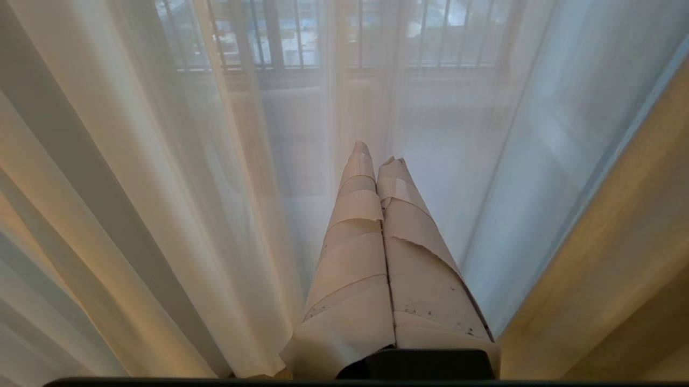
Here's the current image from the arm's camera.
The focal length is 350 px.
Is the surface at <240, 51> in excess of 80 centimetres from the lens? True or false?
false
